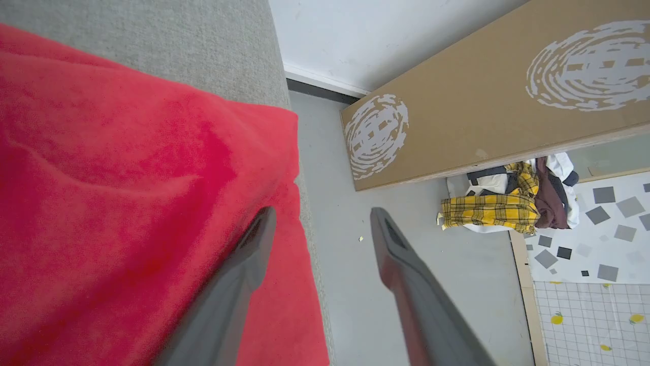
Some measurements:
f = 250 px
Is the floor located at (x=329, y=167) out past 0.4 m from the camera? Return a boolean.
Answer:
True
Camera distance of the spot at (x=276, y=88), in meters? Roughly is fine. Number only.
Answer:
0.20
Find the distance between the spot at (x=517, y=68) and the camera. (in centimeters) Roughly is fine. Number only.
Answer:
42
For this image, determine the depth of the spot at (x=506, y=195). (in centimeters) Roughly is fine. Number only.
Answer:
80
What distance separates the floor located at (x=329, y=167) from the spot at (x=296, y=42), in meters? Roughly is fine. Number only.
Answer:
0.30
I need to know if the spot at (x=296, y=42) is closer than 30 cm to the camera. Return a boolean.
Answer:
False
